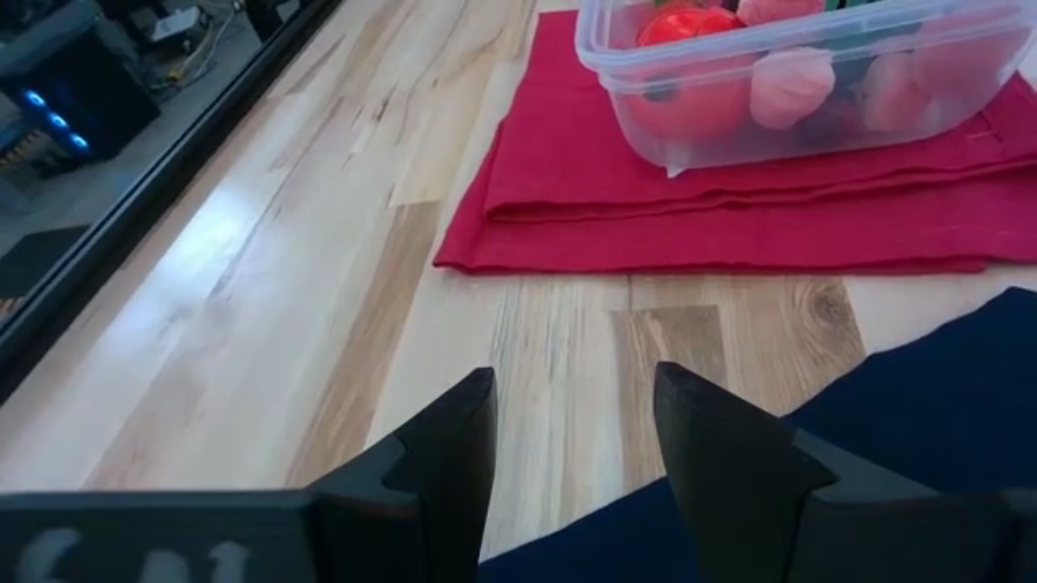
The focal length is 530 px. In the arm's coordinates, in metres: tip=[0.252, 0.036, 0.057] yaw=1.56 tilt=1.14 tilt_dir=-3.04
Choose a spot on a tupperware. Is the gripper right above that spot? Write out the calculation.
Tupperware: pixel (960, 41)
Where the gripper would land: (614, 516)
Offset right in the picture ≈ 0.138 m
Offset up in the picture ≈ 0.117 m
Picture right, in the arm's axes = (cos(yaw), sin(yaw)) = (cos(1.56), sin(1.56)) = (0.011, 1.000)
Picture up, in the arm's axes = (-sin(yaw), cos(yaw)) = (-1.000, 0.011)
Move = offset right * picture right + offset up * picture up = 0.138 * (0.011, 1.000) + 0.117 * (-1.000, 0.011) = (-0.115, 0.139) m
Target = tip + move = (0.252, 0.036) + (-0.115, 0.139) = (0.137, 0.175) m
Distance to move = sqrt((-0.115)^2 + 0.139^2) = 0.180 m
Lined up (within 0.02 m)? 0.180 >= 0.02, so no
